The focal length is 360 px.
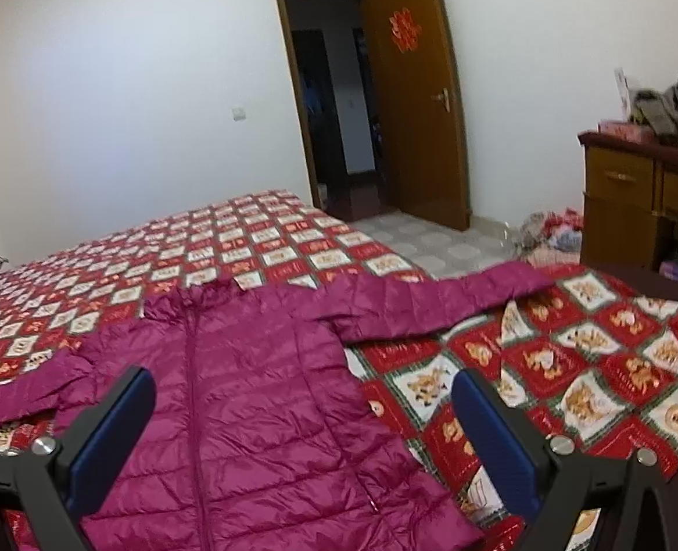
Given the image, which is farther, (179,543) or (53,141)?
(53,141)

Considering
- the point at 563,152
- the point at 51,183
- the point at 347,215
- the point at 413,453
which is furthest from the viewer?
the point at 347,215

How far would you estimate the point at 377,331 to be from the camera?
1.600ft

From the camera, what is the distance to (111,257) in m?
1.103

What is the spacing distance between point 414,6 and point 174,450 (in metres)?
2.783

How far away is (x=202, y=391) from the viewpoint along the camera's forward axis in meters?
0.420

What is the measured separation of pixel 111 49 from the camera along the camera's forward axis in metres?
1.718

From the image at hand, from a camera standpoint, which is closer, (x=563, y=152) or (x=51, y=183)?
(x=563, y=152)

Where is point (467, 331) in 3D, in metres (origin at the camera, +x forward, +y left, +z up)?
(0.462, -0.177, -0.075)

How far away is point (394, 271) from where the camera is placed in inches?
27.34

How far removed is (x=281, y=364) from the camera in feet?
1.506

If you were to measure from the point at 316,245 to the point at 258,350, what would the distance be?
444mm

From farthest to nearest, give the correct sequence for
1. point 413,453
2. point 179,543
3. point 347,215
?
point 347,215 → point 413,453 → point 179,543

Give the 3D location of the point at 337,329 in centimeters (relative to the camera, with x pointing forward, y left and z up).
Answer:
(50.0, 0.1, -7.6)

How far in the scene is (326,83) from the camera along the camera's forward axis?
400.0cm

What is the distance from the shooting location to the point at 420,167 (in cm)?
271.2

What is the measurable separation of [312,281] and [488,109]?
195.4 centimetres

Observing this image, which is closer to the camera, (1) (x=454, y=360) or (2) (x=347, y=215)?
(1) (x=454, y=360)

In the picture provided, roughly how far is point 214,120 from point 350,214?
1531 millimetres

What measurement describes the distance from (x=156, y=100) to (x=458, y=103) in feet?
6.838

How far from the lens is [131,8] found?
166.1cm

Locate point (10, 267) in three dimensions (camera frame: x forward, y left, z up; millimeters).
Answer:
(1292, 1730, 32)

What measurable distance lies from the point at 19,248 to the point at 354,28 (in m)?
4.503
